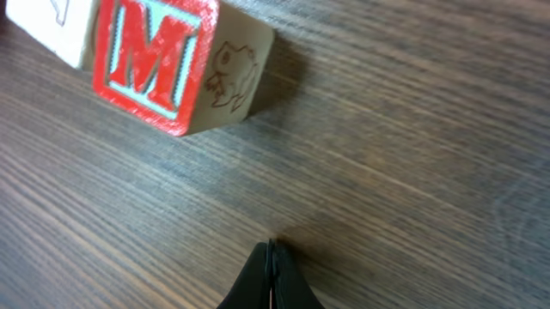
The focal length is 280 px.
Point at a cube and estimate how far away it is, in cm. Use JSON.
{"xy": [182, 51], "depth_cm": 5.6}
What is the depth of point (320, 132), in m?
0.082
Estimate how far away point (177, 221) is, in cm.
11.0
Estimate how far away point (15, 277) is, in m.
0.172
